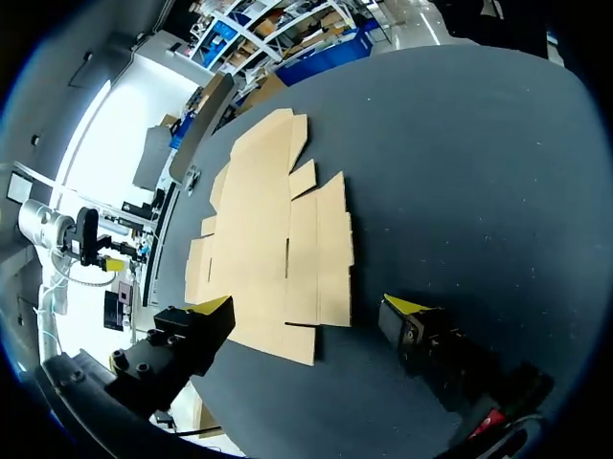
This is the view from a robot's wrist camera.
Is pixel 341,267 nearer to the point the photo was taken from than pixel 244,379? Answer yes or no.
yes
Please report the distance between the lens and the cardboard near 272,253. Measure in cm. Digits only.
23.3
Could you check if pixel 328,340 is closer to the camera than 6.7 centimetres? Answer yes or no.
no
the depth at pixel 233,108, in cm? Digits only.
194.8
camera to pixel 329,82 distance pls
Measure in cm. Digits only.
28.0
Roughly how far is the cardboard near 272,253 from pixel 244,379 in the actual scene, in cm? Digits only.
17.6
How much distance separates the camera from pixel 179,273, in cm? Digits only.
44.6
